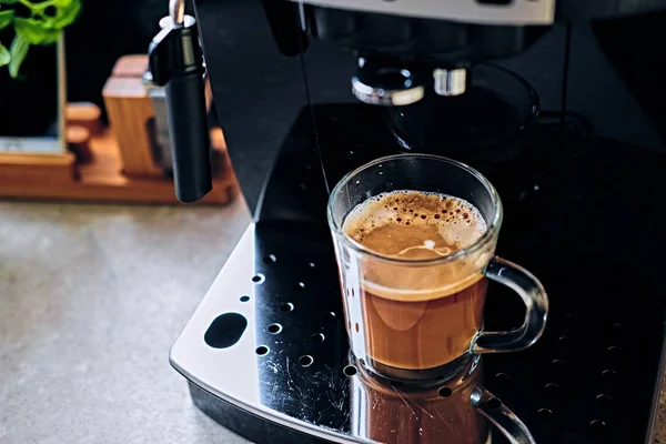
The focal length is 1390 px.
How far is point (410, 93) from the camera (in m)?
0.595
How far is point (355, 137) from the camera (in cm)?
70.8
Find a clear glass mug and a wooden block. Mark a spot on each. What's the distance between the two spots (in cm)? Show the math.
Clear glass mug: at (427, 290), depth: about 66.1 cm
Wooden block: at (131, 125), depth: about 86.9 cm
Gap across the image: about 19.4 cm
Depth gap = 86.9 - 66.1 = 20.8 cm
Total distance = sqrt(gap across the image^2 + depth gap^2) = sqrt(19.4^2 + 20.8^2) = 28.4 cm
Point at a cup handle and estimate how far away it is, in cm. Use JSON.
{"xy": [531, 314], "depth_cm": 66.3}
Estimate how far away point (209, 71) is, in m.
0.713
